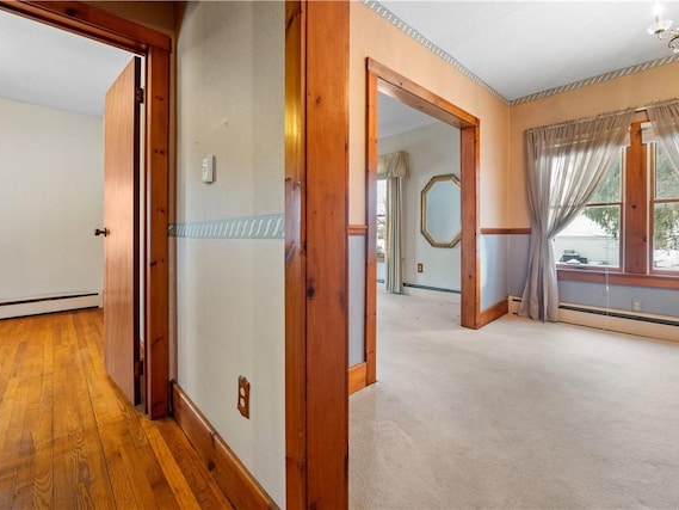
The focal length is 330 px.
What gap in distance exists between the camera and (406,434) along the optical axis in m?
1.49

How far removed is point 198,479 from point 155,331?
70 cm

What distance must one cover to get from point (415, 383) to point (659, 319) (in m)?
2.41

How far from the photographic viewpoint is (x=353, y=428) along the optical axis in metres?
1.56

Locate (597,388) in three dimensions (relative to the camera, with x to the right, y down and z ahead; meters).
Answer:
(1.51, 0.78, 1.86)

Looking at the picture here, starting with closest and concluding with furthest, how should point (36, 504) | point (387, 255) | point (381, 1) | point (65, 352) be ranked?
point (36, 504)
point (381, 1)
point (65, 352)
point (387, 255)

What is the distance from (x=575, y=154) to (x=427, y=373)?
257 centimetres

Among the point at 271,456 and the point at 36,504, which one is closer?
the point at 271,456

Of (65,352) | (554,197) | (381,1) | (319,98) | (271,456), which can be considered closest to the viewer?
(319,98)

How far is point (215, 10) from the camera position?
4.29 ft

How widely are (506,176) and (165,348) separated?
352 centimetres

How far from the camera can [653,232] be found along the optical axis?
277 cm

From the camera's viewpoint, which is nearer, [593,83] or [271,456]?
[271,456]

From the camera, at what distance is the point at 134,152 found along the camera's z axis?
68.6 inches

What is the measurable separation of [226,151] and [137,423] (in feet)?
4.42

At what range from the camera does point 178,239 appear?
5.38 ft

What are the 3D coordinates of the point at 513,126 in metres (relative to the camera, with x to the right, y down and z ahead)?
(1.90, -1.40, 3.51)

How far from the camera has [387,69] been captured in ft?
7.10

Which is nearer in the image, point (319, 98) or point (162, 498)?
point (319, 98)

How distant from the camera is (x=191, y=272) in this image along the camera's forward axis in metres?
1.51

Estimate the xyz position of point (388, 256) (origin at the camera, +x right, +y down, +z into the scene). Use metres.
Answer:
(0.75, 0.02, 4.99)

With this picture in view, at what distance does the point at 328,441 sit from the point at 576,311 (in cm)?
332

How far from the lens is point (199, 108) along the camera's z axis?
1.43 metres
